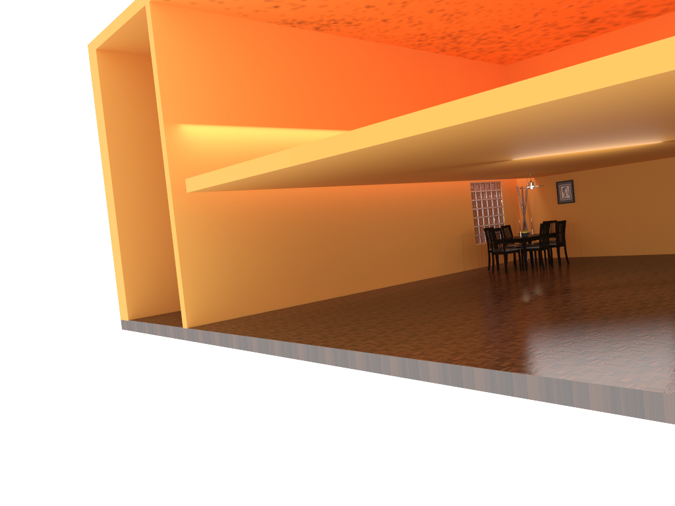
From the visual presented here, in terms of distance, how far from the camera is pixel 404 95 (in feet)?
34.3

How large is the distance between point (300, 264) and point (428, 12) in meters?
4.28

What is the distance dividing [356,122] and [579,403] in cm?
691

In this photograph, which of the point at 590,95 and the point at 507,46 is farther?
the point at 507,46

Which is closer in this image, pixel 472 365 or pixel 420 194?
pixel 472 365

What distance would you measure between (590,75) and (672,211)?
27.6 feet

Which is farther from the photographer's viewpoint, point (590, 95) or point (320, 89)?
point (320, 89)

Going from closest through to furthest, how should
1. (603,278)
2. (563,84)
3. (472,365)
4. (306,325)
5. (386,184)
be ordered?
(563,84)
(472,365)
(306,325)
(603,278)
(386,184)

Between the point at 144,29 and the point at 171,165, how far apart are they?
231cm

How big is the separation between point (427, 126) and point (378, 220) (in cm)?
568

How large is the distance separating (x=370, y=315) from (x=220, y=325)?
1.99 m

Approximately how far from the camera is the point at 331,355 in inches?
212

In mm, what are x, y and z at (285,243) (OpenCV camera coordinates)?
(-775, -141, 8644)

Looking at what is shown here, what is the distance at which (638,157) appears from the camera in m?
9.47

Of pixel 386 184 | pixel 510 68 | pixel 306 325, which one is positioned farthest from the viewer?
pixel 510 68

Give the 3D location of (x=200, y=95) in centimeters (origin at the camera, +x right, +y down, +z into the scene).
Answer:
(-184, -211, 783)

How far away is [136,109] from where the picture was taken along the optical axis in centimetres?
932

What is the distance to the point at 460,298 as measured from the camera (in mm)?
7661

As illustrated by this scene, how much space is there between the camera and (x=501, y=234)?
401 inches

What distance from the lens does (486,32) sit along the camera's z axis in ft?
33.3

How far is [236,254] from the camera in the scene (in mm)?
8099

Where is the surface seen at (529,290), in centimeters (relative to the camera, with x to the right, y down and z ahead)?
(256, 50, 779)

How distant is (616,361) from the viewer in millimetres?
3932
